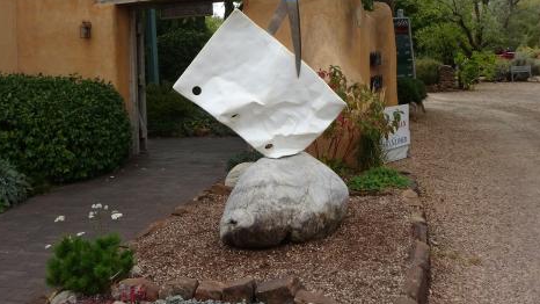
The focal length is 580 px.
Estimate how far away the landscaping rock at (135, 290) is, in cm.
363.5
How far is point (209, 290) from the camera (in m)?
3.564
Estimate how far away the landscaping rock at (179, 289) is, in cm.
360.5
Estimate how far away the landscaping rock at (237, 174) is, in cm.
652.3
